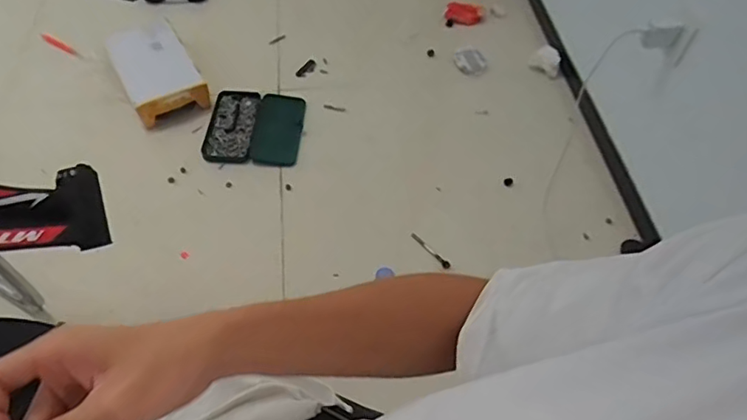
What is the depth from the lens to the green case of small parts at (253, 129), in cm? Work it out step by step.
Opposite edges: (206, 129), (303, 129)
Real span across the view ≈ 25.0 cm
Span in pixels = 303 - 206 = 97 px
Focal length ≈ 550 px
Depth = focal length × real span / span in pixels = 550 × 25.0 / 97 = 141.8 cm
